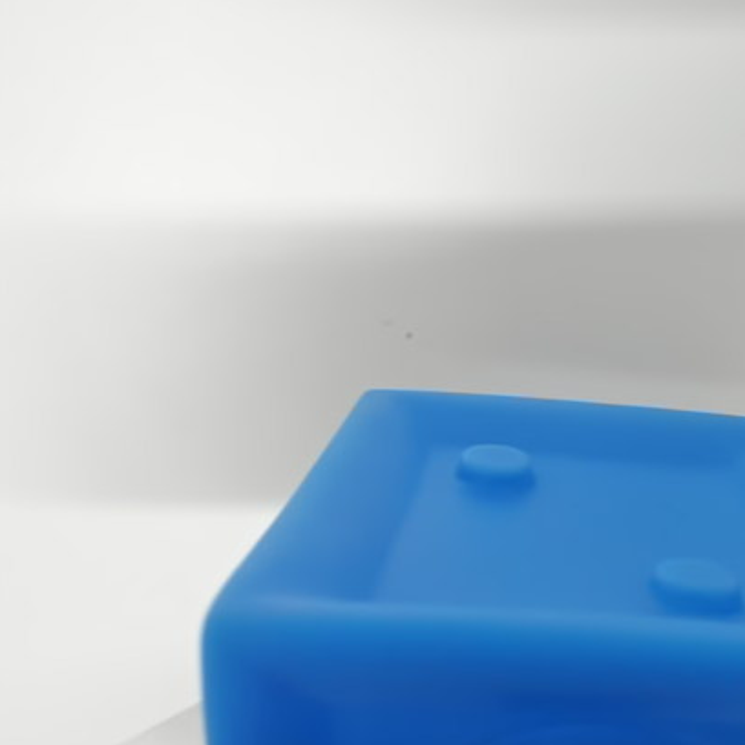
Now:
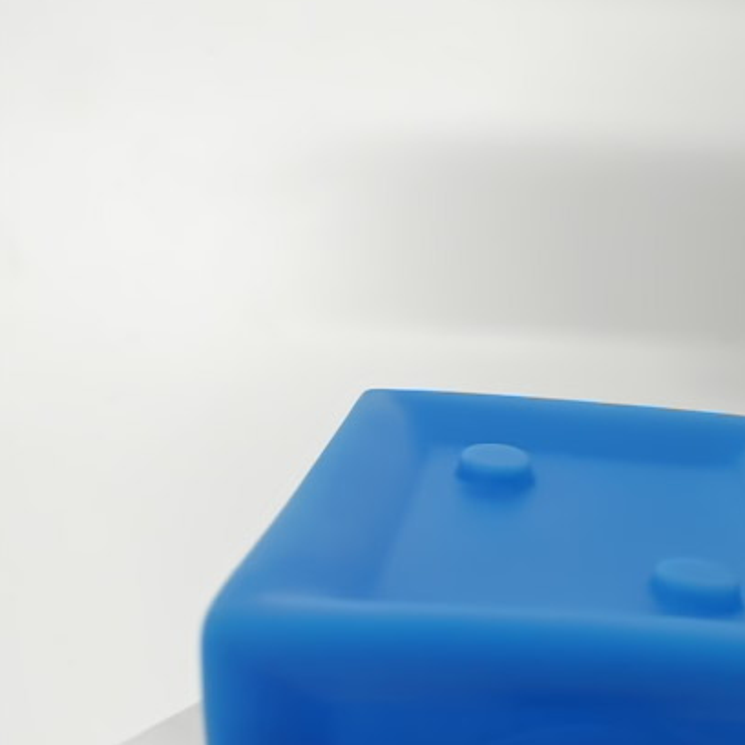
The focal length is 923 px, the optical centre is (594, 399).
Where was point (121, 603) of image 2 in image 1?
out of view
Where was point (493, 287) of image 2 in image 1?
out of view
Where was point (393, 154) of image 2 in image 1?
out of view
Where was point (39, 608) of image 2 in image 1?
out of view
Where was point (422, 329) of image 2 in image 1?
out of view
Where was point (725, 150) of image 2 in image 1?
out of view
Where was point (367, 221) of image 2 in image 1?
out of view
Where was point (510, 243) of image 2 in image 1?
out of view
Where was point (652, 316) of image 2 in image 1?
out of view
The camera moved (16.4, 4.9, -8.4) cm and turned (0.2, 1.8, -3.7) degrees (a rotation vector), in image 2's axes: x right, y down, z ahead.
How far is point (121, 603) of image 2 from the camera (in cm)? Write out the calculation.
Same point in image 1: out of view, so can't triangulate
Depth ≈ 26.2 cm
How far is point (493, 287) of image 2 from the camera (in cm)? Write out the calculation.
Same point in image 1: out of view, so can't triangulate
Depth ≈ 23.7 cm
